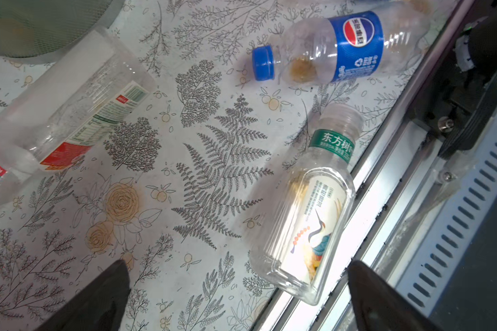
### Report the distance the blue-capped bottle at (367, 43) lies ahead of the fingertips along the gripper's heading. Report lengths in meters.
I'd say 0.157 m.

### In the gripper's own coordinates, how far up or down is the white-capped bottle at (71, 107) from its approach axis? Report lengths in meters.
Go 0.023 m up.

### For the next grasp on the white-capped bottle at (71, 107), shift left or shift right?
My answer: left.

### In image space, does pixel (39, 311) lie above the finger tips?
No.

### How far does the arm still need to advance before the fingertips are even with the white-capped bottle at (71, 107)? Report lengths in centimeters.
Roughly 13.0 cm.

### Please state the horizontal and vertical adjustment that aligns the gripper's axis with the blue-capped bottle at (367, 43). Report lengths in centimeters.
Move the gripper 11.3 cm right and 7.0 cm up.

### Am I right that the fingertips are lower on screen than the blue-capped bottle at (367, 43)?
Yes.

